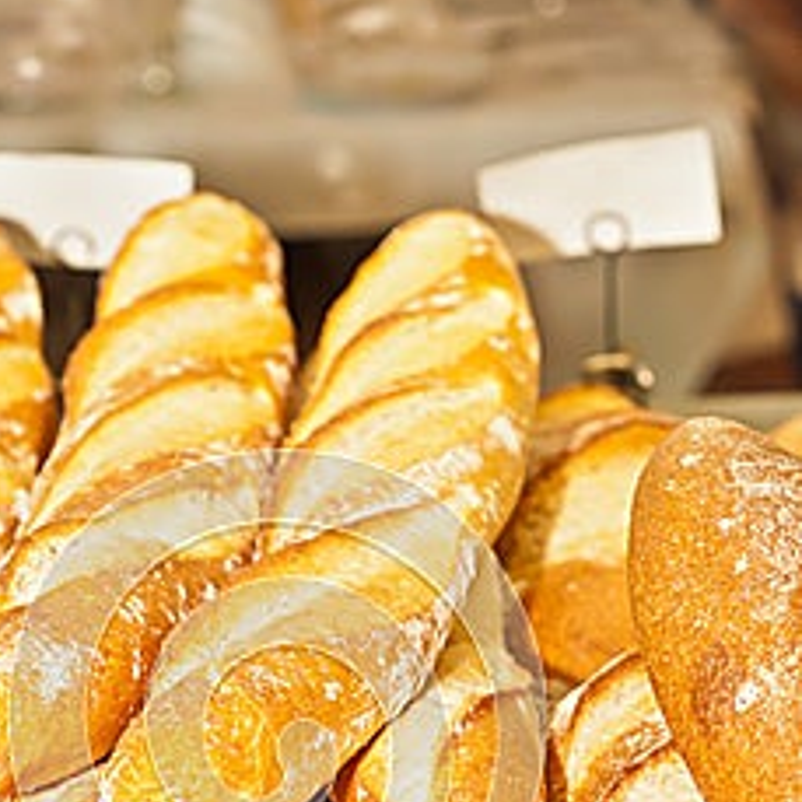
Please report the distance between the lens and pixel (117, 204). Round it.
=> I'd say 70 in.
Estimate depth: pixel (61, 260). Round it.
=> Depth: 70 in.
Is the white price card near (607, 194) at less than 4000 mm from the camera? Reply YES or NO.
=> YES
